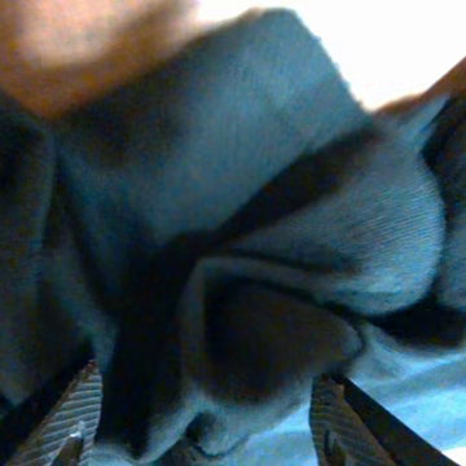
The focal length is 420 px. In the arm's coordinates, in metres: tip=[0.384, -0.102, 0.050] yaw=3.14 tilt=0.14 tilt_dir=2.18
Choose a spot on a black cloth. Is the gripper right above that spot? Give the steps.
Black cloth: at (202, 234)
Where the gripper would land: (199, 311)
Gap right in the image ≈ 0.001 m
Gap up in the image ≈ 0.016 m
Image right, in the arm's axes = (cos(yaw), sin(yaw)) = (cos(3.14), sin(3.14)) = (-1.000, 0.002)
Image up, in the arm's axes = (-sin(yaw), cos(yaw)) = (-0.002, -1.000)
Move = gap right · image right + gap up · image up = 0.001 · (-1.000, 0.002) + 0.016 · (-0.002, -1.000) = (-0.001, -0.016) m
New position = tip + move = (0.384, -0.102) + (-0.001, -0.016) = (0.383, -0.118) m
Length of the move = √((-0.001)² + (-0.016)²) = 0.016 m
Lined up (within 0.02 m)? 0.016 < 0.02, so yes
